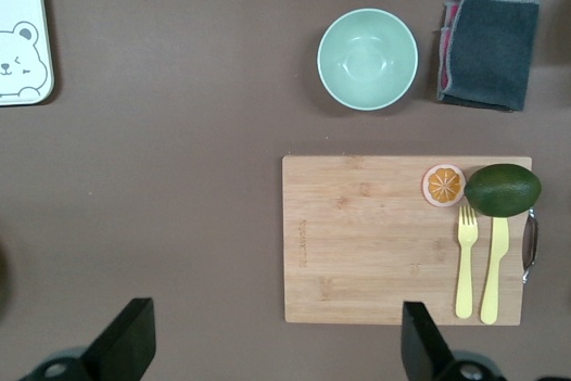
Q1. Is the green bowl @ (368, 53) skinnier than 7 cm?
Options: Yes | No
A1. No

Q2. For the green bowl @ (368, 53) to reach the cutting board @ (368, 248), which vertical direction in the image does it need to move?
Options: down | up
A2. down

